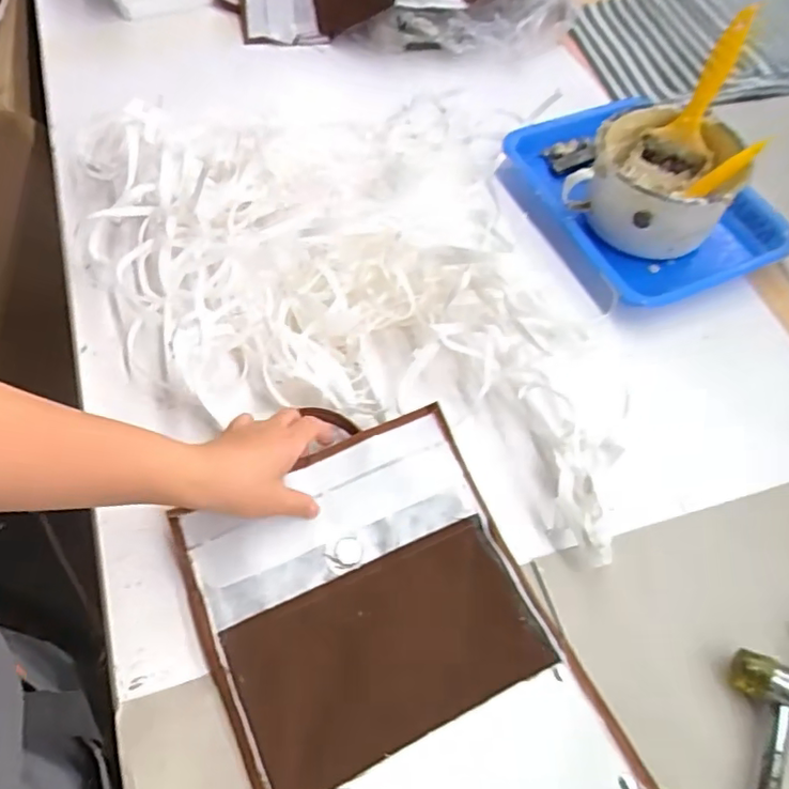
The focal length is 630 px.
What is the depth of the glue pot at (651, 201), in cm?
63.6
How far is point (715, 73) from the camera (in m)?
0.606
